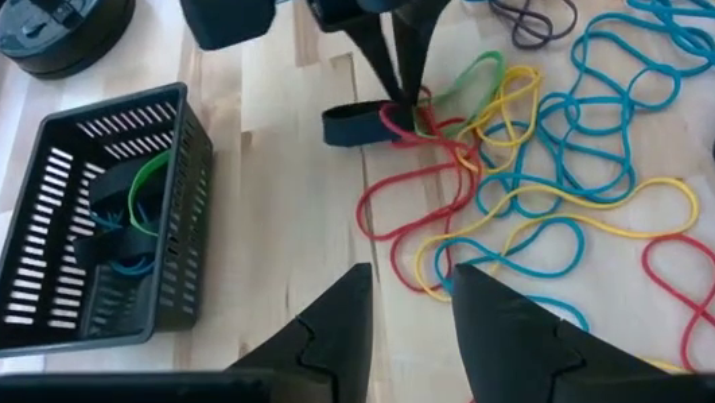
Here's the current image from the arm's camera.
<question>The black slotted bin @ (63, 307) — left of the gripper or not? (yes/no)</question>
<answer>yes</answer>
<question>In the wrist cam view, is the black slotted bin @ (63, 307) up or down from where the gripper points, and by how much (meters)?</question>
<answer>down by 0.097 metres</answer>
<question>how far in front of the tool tip is the black slotted bin @ (63, 307), along the approach
(in meters)</question>
<answer>0.136 metres</answer>
